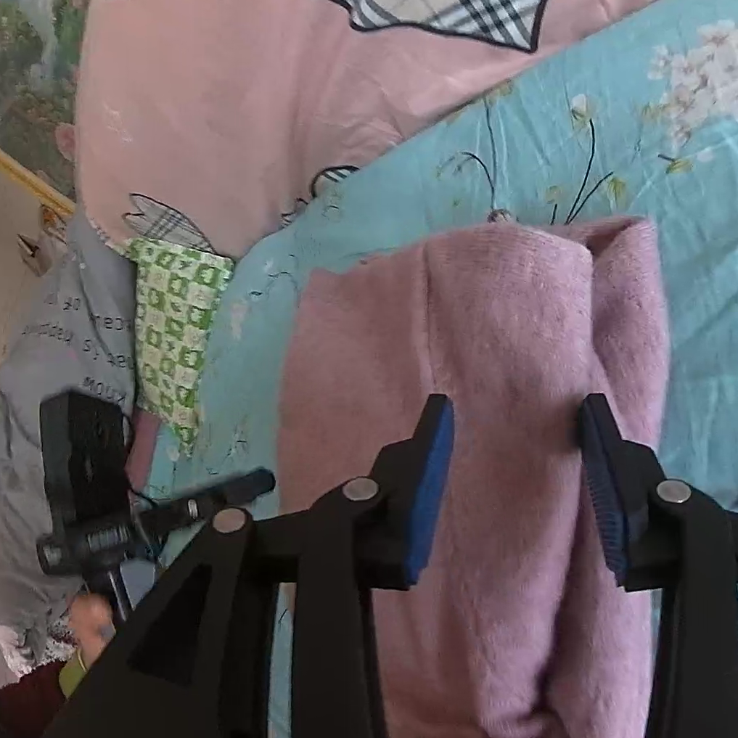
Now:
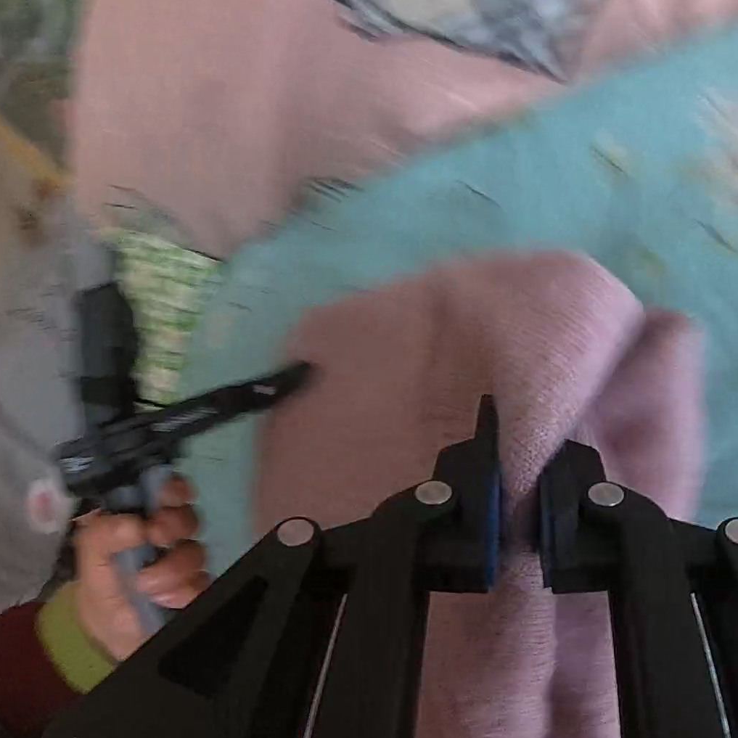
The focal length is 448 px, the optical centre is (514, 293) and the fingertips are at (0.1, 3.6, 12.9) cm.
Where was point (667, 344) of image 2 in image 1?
[638, 250]
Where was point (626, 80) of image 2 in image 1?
[585, 45]
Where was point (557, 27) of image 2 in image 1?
[527, 10]
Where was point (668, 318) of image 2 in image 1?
[636, 230]
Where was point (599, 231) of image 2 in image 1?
[568, 169]
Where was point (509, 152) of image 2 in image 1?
[489, 116]
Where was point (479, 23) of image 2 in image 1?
[461, 12]
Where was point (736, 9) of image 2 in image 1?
out of view
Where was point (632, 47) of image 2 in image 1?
[590, 18]
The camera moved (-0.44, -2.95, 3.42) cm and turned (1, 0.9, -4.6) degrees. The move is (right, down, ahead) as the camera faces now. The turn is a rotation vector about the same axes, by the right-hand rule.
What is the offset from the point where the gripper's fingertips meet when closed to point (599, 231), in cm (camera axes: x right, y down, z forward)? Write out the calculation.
Match in image 1: (568, 169)
Lens distortion: small
Corrected for the turn = (568, 169) rotated by (-1, -0.9, 4.6) degrees = (570, 182)
Disparity in y = 182 - 231 = -49 px
Pixels from centre = 182 - 293 = -111 px
Depth = (focal length * move down - pixels from centre * move ahead) / disparity = (448 * (-2.95) - (-111) * 3.42) / (-49) = (-1321.6 - (-379.62)) / (-49) = -941.98 / (-49) = 19.2 cm
Right of the camera = (x - centre x) * depth / focal length = (599 - 514) * 19.2 / 448 = 3.6 cm
Down from the camera = (y - centre y) * depth / focal length = (231 - 293) * 19.2 / 448 = -2.7 cm
From the fingertips = (right, down, depth) - fingertips = (3.6, -2.7, 19.2) - (0.1, 3.6, 12.9) = (3.5, -6.3, 6.3) cm
Would closing now pinch that exact spot? no
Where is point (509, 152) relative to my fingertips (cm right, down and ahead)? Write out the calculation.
Match in image 1: (489, 116)
Lens distortion: too large to triangulate
Depth ~ 23.6 cm
Right of the camera ~ -0.3 cm
Down from the camera ~ -7.7 cm
From the fingertips = (right, down, depth) - fingertips = (-0.3, -7.7, 23.6) - (0.1, 3.6, 12.9) = (-0.4, -11.3, 10.7) cm
Would closing now pinch that exact spot? no
